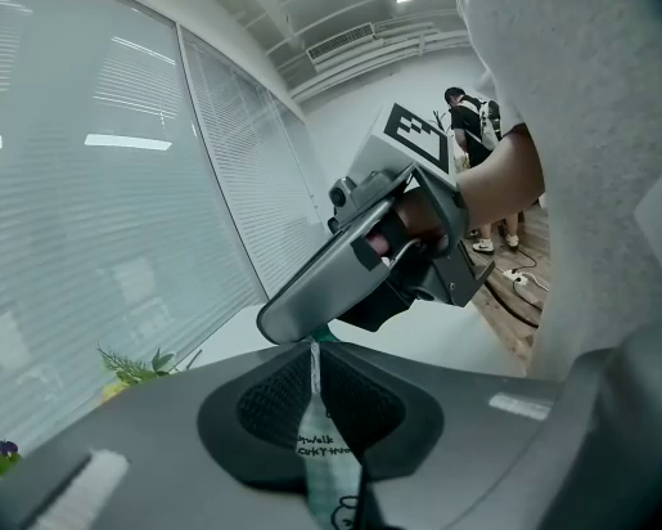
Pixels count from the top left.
Depth reading at the point at 328,161?
Answer:
249.0 cm.
Depth reading at the point at 390,232?
Answer:
12.2 cm.
Depth reading at the point at 255,112?
Answer:
104.2 cm.
Depth reading at the point at 298,335?
Answer:
10.0 cm.
